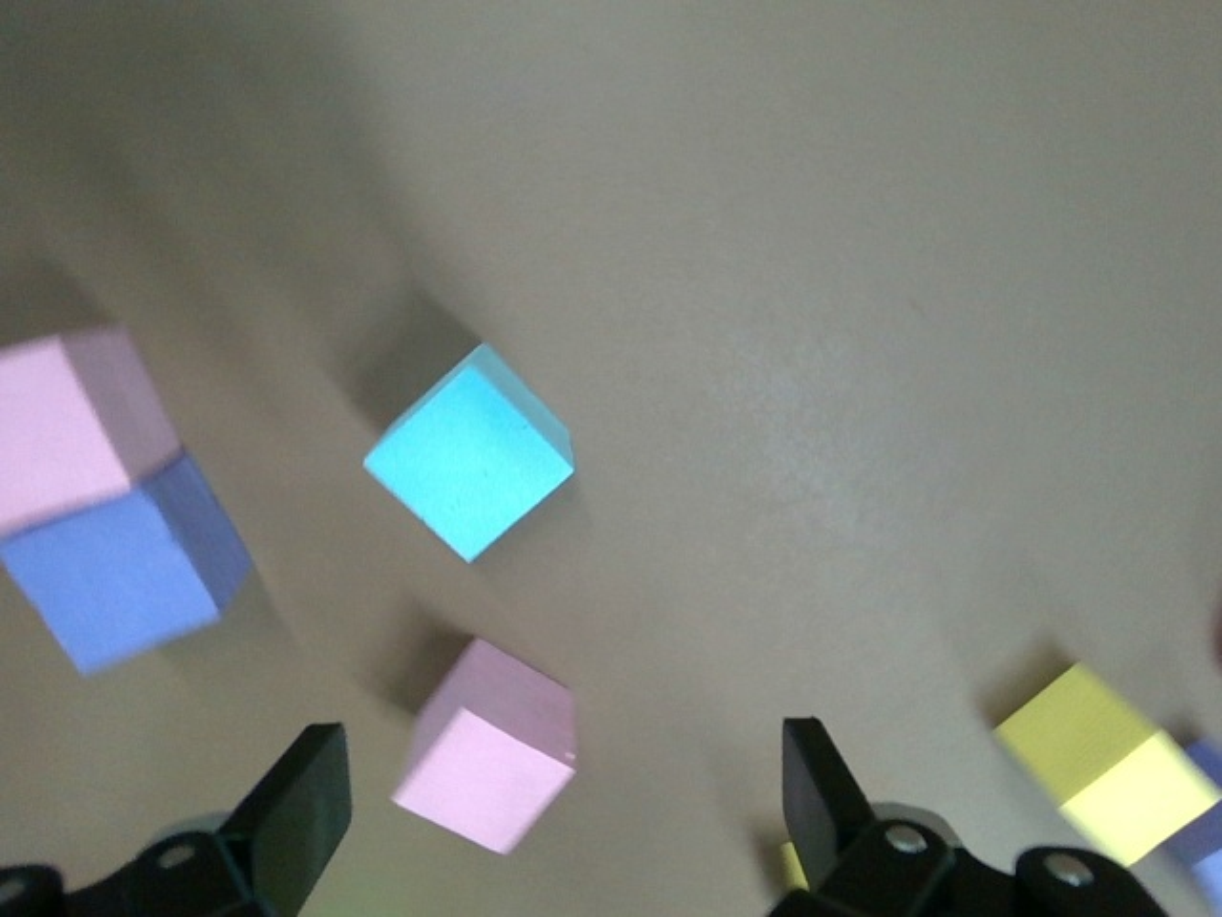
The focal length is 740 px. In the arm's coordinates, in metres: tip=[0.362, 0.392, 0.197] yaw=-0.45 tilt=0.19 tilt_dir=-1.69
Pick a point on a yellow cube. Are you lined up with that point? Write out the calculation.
Yellow cube: at (1117, 774)
Where the gripper would land: (562, 464)
Offset right in the image ≈ 0.269 m
Offset up in the image ≈ -0.153 m
Image right, in the arm's axes = (cos(yaw), sin(yaw)) = (cos(-0.45), sin(-0.45)) = (0.900, -0.435)
Image up, in the arm's axes = (-sin(yaw), cos(yaw)) = (0.435, 0.900)
Move = offset right * image right + offset up * image up = 0.269 * (0.900, -0.435) + (-0.153) * (0.435, 0.900) = (0.176, -0.255) m
Goal = tip + move = (0.362, 0.392) + (0.176, -0.255) = (0.538, 0.137) m
Length of the move = sqrt(0.176^2 + (-0.255)^2) = 0.310 m
Lined up (within 0.02 m)? 0.310 >= 0.02, so no
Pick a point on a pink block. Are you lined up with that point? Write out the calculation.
Pink block: at (493, 744)
Where the gripper would land: (562, 464)
Offset right in the image ≈ -0.035 m
Offset up in the image ≈ -0.109 m
Image right, in the arm's axes = (cos(yaw), sin(yaw)) = (cos(-0.45), sin(-0.45)) = (0.900, -0.435)
Image up, in the arm's axes = (-sin(yaw), cos(yaw)) = (0.435, 0.900)
Move = offset right * image right + offset up * image up = -0.035 * (0.900, -0.435) + (-0.109) * (0.435, 0.900) = (-0.079, -0.083) m
Goal = tip + move = (0.362, 0.392) + (-0.079, -0.083) = (0.283, 0.309) m
Length of the move = sqrt((-0.079)^2 + (-0.083)^2) = 0.115 m
Lined up (within 0.02 m)? 0.115 >= 0.02, so no
